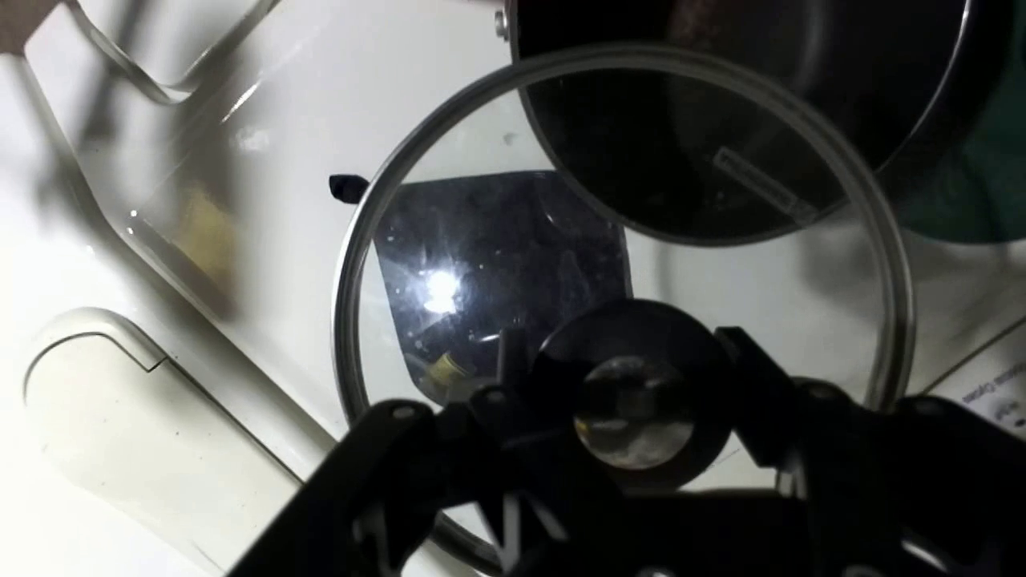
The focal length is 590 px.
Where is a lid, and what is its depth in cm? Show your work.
Location: (529, 219)
Endpoints: (348, 234), (893, 223)
Span in pixels = √((893 - 348)² + (234 - 223)²) = 545 px
Real span ≈ 17.5 cm
Depth = focal length · real span / span in pixels = 590 · 17.5 / 545 = 18.9 cm
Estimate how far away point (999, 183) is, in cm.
36.5
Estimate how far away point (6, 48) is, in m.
0.403
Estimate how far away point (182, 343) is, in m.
0.416
